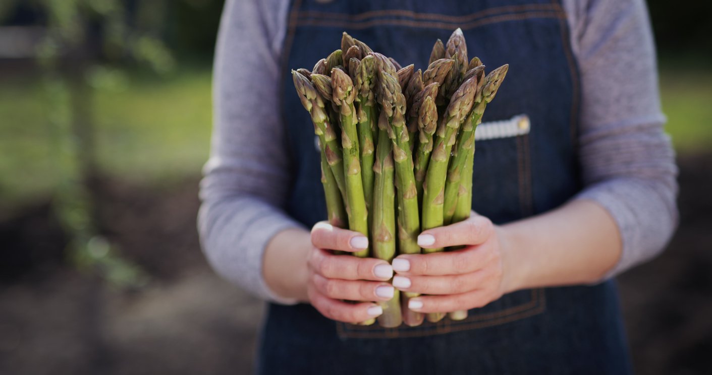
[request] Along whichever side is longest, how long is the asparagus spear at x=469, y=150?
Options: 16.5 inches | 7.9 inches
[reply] 7.9 inches
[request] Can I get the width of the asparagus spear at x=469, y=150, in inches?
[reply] 0.5 inches
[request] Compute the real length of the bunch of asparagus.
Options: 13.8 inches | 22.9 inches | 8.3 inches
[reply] 8.3 inches
